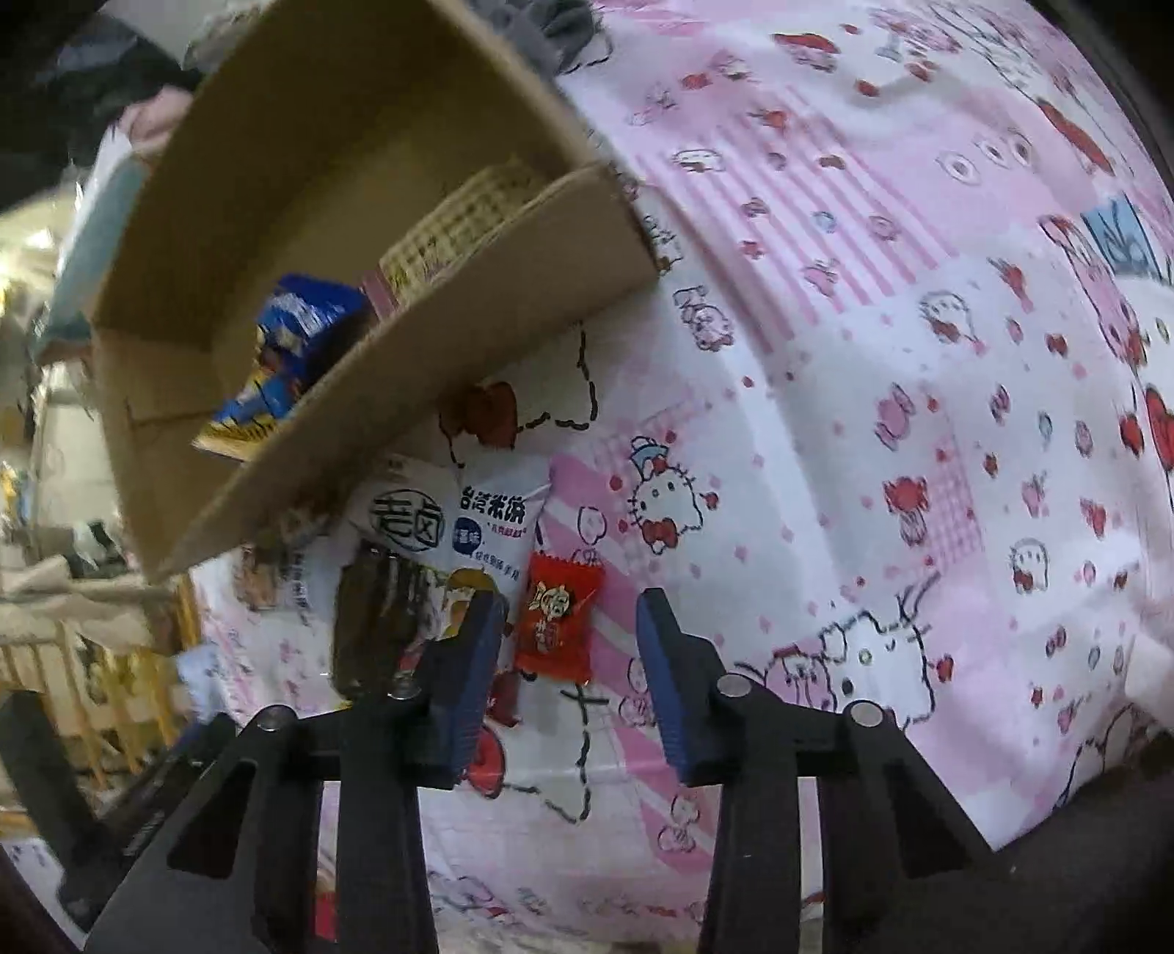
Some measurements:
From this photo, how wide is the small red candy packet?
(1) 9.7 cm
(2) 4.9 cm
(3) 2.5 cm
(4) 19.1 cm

3

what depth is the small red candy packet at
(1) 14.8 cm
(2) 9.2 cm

1

